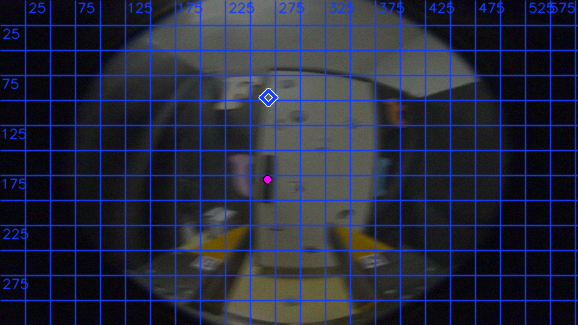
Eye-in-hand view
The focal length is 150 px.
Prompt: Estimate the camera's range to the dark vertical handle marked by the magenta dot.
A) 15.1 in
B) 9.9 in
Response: A

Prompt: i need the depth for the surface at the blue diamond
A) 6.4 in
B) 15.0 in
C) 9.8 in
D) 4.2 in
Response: B

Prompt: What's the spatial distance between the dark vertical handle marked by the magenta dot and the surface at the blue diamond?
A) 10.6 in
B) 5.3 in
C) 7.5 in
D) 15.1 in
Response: A

